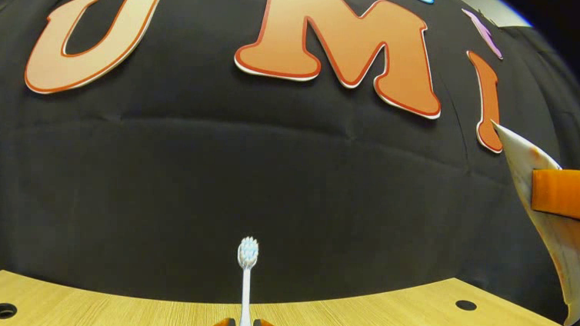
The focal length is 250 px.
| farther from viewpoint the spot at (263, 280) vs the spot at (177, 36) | The spot at (263, 280) |
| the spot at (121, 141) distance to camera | 283 mm |
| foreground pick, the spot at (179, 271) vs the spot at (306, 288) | The spot at (179, 271) |
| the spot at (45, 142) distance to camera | 240 mm |
